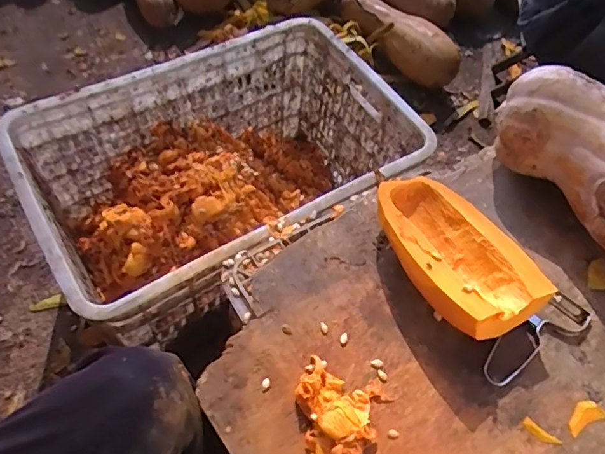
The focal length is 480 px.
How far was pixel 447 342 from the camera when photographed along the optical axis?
511 millimetres

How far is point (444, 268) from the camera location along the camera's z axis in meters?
0.487

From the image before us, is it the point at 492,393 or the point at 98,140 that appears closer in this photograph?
the point at 492,393

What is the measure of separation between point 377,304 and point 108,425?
29.6 cm

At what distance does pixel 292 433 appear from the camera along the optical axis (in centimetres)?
45.9

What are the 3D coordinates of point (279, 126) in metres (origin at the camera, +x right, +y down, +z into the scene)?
(-0.045, -0.197, 0.953)

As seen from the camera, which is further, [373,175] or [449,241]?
[373,175]

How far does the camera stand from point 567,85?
543 mm

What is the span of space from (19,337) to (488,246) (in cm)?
72.2

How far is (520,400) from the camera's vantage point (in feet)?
1.581

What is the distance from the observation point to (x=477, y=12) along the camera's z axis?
1.229 meters

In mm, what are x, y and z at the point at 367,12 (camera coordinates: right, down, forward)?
(153, -507, 1142)

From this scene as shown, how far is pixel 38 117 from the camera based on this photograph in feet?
2.209

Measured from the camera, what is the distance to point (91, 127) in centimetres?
72.9

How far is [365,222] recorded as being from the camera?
22.75 inches

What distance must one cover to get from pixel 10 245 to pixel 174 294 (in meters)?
0.466

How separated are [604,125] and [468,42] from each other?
0.852 meters

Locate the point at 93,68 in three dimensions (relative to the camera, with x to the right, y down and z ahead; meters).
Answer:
(-0.447, -0.338, 1.051)

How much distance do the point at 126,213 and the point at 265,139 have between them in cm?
33.5

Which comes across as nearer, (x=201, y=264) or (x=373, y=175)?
(x=201, y=264)

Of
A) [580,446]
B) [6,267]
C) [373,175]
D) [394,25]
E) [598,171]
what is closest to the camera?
[580,446]

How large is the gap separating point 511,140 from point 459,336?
244 mm

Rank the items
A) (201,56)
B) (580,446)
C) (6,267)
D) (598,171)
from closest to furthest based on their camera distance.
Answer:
(580,446) → (598,171) → (201,56) → (6,267)
